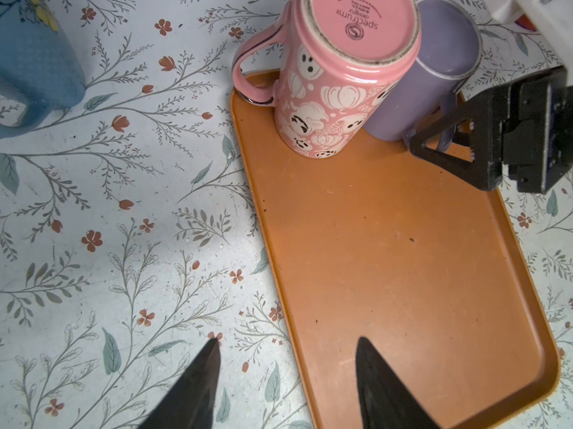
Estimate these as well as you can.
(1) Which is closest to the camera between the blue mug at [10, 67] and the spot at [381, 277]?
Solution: The blue mug at [10, 67]
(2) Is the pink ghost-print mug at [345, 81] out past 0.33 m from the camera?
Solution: No
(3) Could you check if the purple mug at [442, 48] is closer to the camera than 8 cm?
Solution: No
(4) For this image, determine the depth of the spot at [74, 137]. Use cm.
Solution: 22.3 cm
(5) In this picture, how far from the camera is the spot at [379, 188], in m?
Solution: 0.260 m
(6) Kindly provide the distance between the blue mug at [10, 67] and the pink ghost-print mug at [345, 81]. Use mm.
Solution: 226 mm
